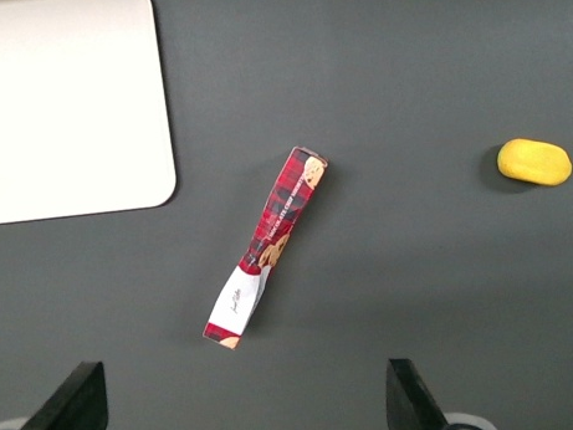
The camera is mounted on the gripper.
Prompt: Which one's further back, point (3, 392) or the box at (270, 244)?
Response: point (3, 392)

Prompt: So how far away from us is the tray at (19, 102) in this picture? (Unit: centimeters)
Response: about 57.8 centimeters

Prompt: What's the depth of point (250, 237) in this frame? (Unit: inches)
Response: about 24.0 inches

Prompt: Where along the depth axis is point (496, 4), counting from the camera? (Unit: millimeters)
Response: about 563 millimeters

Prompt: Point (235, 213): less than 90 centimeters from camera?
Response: yes

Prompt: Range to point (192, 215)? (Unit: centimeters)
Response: about 60.4 centimeters

